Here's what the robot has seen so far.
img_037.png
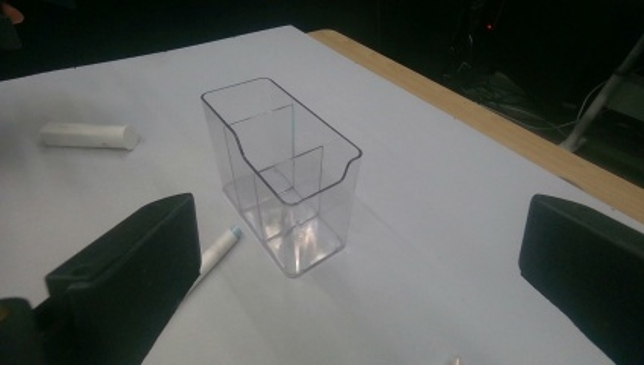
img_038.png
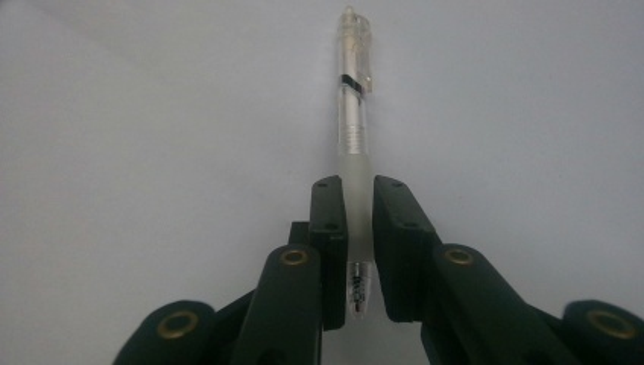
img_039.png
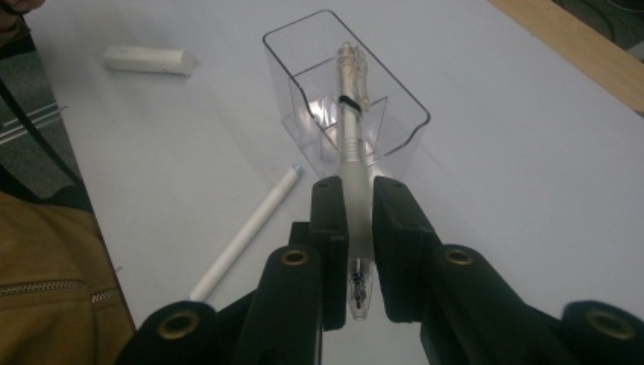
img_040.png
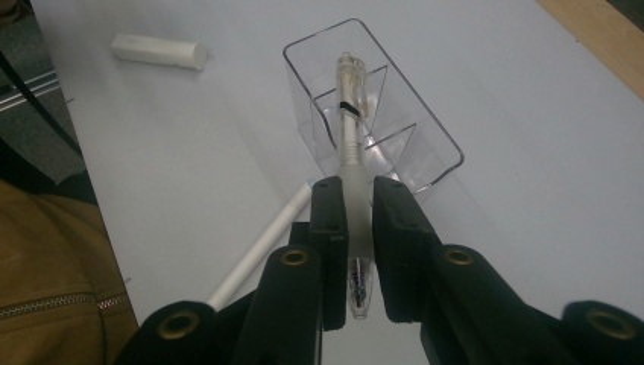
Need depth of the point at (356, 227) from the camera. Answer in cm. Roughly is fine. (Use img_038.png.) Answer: 9 centimetres
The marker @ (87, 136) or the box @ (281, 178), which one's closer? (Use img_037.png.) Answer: The box
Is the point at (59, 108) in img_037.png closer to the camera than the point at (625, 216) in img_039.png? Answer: No
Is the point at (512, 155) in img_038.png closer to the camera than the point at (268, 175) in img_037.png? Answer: Yes
